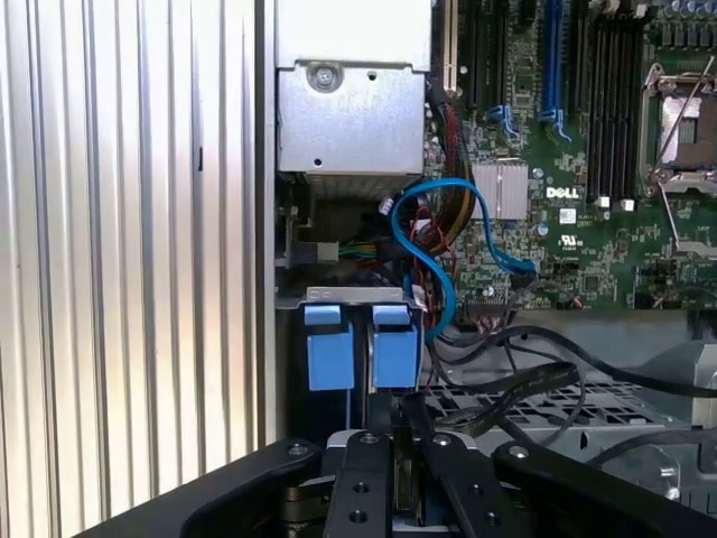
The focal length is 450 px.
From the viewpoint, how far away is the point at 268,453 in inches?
3.99

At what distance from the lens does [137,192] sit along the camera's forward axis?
13.38 inches

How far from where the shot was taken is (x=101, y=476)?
35.0 centimetres

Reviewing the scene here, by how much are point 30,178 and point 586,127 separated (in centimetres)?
42.6

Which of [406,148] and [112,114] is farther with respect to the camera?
[112,114]

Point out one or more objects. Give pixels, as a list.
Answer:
- blue cable (478, 200)

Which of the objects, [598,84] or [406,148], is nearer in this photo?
[406,148]

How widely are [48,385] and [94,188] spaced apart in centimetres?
15.7

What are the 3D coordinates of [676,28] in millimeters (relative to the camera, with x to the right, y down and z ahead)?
(246, -190, 339)

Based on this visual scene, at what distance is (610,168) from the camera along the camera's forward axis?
13.51 inches

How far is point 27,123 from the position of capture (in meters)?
0.328

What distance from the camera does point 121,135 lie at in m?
0.336

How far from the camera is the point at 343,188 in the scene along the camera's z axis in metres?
0.242

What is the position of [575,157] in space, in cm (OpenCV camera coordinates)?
(16.9, -9.1, 34.3)

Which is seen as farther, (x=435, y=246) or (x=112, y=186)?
(x=112, y=186)

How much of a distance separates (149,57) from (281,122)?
0.726ft

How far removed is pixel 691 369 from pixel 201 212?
0.360 m

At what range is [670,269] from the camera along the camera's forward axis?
0.348 metres
